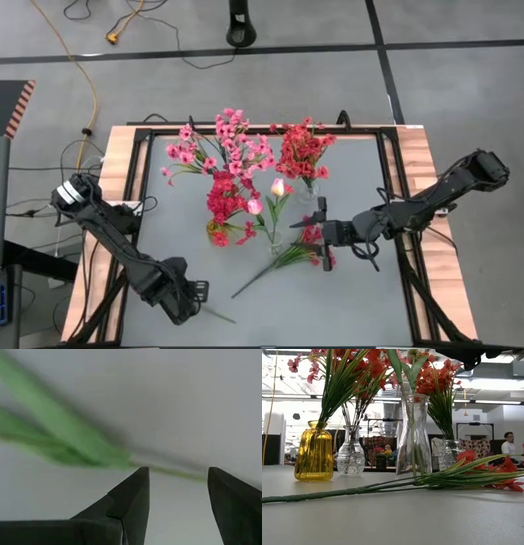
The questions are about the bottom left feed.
Find the gripper-frame vertical offset from the pointing axis to the leaves at (60, 428).
20 millimeters up.

My fingers vs the leaves at (60, 428): how far apart, left to right?
69 millimeters to the left.

How far away from the fingertips is the stem at (173, 473)?
About 49 millimeters.

How far should the end effector advance along its axis to be level with the leaves at (60, 428)?
About 23 millimeters.

